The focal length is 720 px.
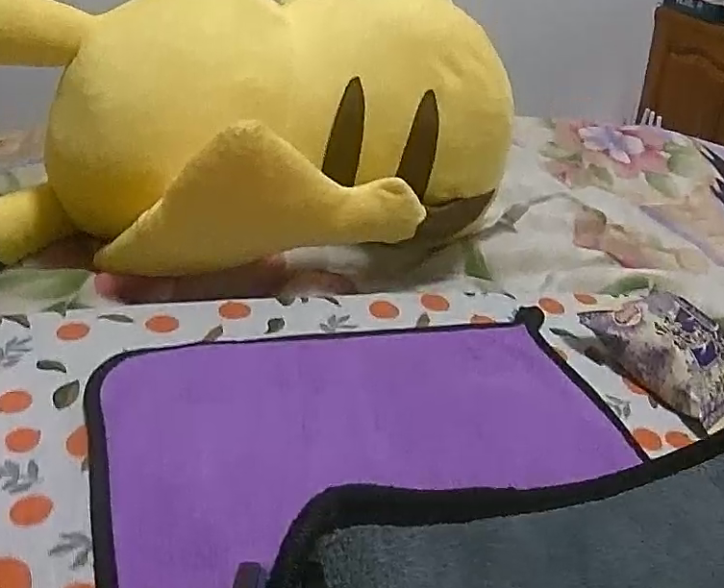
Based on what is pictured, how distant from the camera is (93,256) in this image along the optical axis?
55.2 centimetres

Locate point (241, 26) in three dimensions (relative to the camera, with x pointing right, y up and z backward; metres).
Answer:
(-0.087, 0.210, -0.521)

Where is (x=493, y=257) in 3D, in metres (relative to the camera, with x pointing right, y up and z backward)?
(0.121, 0.036, -0.651)

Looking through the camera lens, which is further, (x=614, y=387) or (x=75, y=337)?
(x=614, y=387)

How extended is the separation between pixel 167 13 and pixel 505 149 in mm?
300

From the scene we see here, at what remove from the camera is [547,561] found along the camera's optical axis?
0.585ft

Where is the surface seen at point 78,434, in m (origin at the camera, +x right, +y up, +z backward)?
(-0.144, -0.069, -0.338)

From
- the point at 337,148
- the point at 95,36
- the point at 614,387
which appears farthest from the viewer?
the point at 337,148

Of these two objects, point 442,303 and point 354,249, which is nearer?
point 442,303

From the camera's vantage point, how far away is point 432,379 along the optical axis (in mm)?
422

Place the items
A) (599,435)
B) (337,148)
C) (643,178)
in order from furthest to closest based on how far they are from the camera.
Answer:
(643,178) → (337,148) → (599,435)

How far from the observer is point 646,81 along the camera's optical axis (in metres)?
1.87

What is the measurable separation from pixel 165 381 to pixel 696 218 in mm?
739

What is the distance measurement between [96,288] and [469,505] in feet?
1.33

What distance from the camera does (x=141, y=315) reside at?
45.0 centimetres

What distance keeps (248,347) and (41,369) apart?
124mm

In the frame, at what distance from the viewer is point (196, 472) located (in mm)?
321

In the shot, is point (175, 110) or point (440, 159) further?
point (440, 159)

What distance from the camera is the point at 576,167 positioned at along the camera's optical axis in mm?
920

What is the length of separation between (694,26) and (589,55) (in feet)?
1.01

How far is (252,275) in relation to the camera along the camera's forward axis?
1.774ft

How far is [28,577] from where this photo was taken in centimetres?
25.3

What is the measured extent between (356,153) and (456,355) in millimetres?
192
